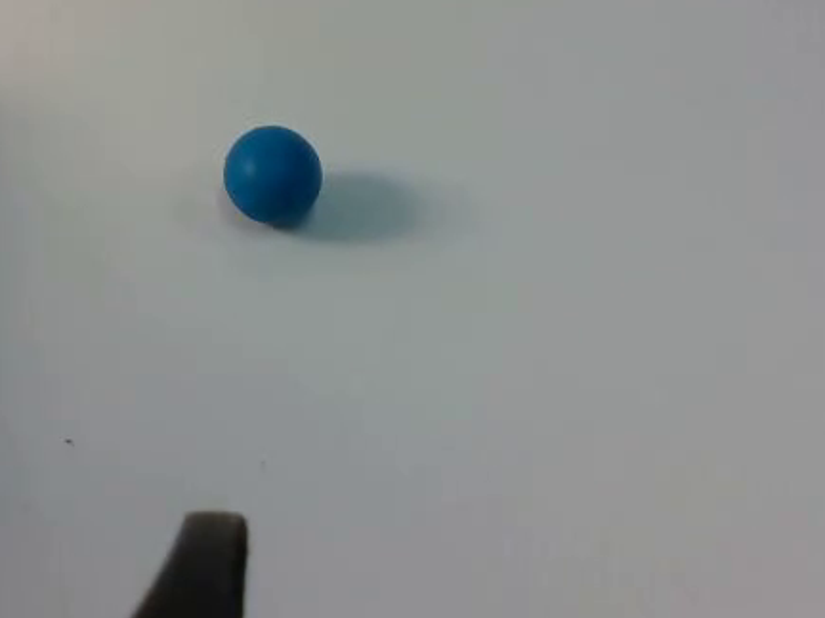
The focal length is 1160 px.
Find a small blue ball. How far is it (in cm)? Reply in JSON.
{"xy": [272, 172], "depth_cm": 49.6}
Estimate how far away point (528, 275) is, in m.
0.503
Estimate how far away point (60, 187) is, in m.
0.545
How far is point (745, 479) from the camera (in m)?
0.436
